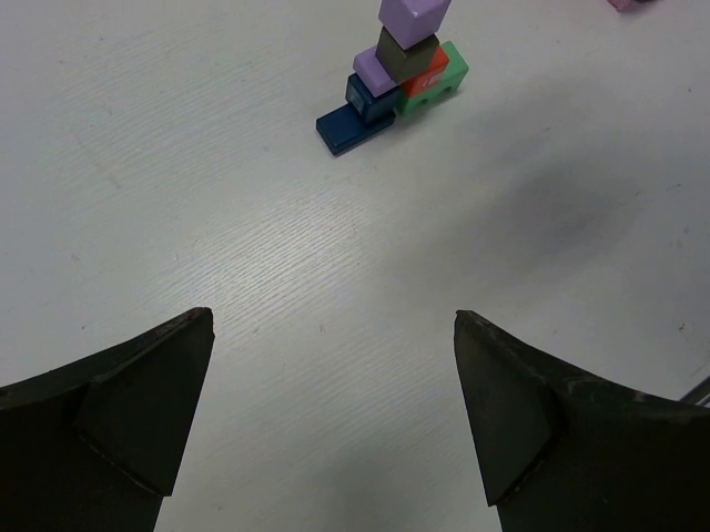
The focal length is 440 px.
- What's the distance from my viewpoint to the point at (x=224, y=384)?
- 31.6 cm
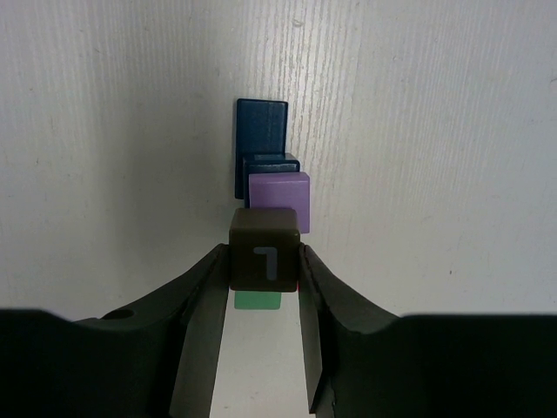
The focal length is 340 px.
- What's the distance from my viewpoint to the point at (x=39, y=160)?
- 20.6 cm
